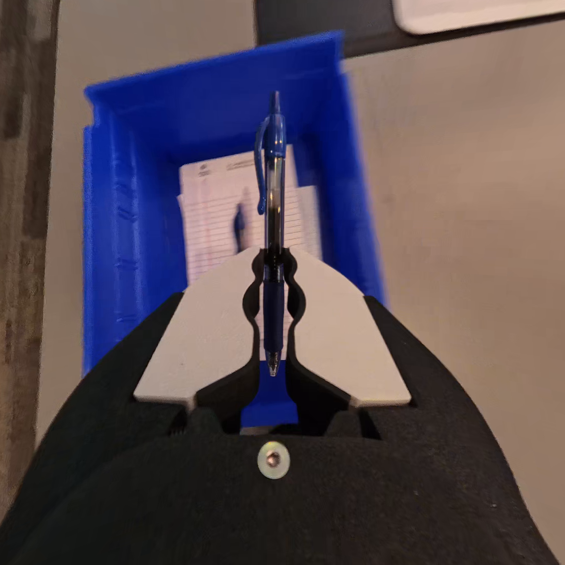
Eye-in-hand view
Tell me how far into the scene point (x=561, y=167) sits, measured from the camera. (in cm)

I'd say 27.1 centimetres.

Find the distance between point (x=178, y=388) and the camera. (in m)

0.066 metres from the camera.

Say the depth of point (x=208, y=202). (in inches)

I'd say 11.9 inches.

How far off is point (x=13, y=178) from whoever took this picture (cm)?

It's 119.1 centimetres away.

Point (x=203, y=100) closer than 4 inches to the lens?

Nope

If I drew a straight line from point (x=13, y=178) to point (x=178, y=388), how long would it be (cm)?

Close to 171.2 centimetres.

